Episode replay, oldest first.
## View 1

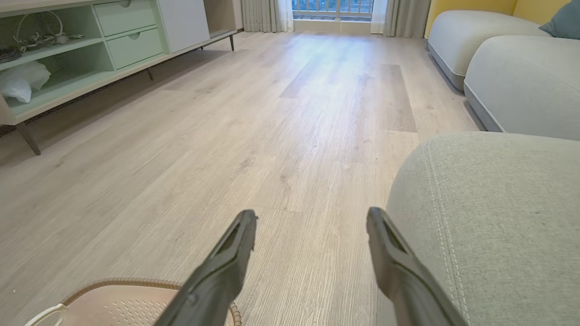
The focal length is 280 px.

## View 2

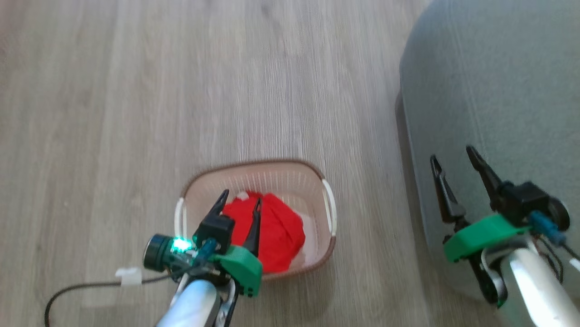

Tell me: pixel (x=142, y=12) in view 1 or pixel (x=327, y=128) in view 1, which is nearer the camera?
pixel (x=327, y=128) in view 1
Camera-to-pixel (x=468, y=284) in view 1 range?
0.21 m
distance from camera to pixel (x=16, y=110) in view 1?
1.02 m
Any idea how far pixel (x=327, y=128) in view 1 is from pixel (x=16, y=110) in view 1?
1.16 m
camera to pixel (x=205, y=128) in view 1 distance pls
1.27 m
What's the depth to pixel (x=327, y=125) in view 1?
1.26 m
